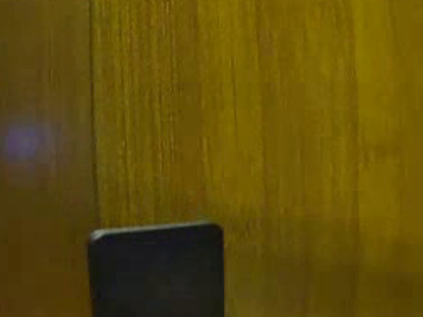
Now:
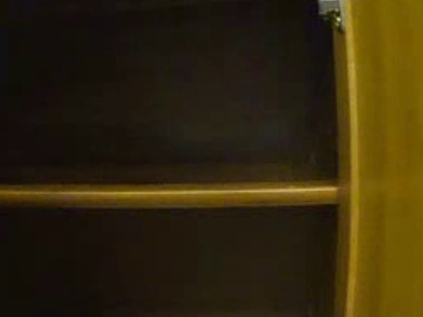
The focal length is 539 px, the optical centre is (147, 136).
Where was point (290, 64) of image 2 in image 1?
hidden
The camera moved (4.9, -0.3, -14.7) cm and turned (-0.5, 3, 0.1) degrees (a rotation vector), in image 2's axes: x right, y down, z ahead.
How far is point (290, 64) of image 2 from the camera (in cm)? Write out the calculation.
Match in image 1: hidden, so can't triangulate
Depth by eye ≈ 74.8 cm
